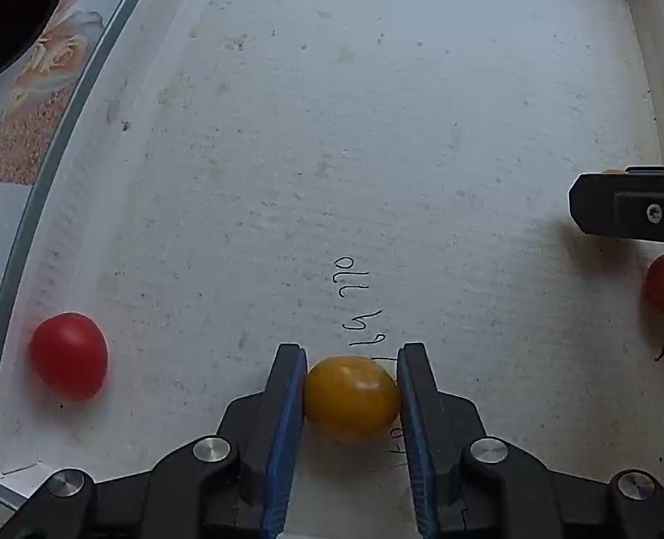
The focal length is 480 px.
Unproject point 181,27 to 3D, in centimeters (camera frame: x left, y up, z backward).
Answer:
(5.9, 9.2, -16.4)

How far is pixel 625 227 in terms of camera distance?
0.393 feet

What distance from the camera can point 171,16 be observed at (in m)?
0.161

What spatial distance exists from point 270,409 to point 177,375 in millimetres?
51

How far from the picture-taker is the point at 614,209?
12.2 cm

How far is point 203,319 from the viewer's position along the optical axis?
13.6cm

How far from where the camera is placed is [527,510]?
0.204ft

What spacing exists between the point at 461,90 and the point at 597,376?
109mm

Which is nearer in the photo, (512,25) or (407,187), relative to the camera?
(407,187)

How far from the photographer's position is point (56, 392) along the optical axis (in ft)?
0.383

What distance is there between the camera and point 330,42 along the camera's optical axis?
162 mm

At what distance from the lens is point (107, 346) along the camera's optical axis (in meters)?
0.133

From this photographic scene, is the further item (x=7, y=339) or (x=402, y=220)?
(x=402, y=220)

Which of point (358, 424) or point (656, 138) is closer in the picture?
point (358, 424)

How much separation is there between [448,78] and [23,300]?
155 mm

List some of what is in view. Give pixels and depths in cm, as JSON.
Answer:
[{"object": "glossy red cherry tomato", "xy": [69, 355], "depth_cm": 11.6}]

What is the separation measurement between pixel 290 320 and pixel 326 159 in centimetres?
5.2

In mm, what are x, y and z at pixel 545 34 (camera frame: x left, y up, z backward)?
(-89, 98, -171)
